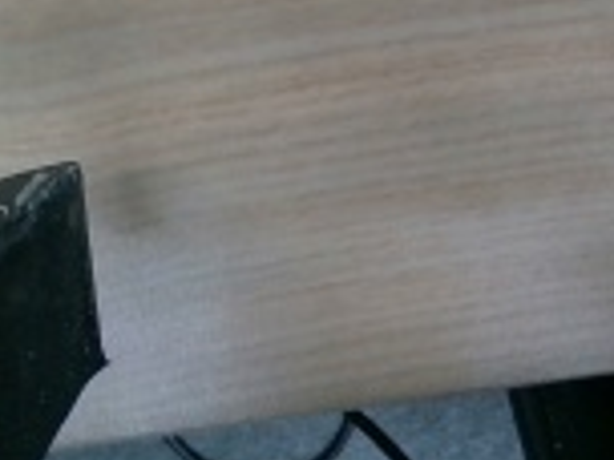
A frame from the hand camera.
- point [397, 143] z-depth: 109 millimetres
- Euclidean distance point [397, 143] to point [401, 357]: 29 millimetres
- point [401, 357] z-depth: 118 millimetres
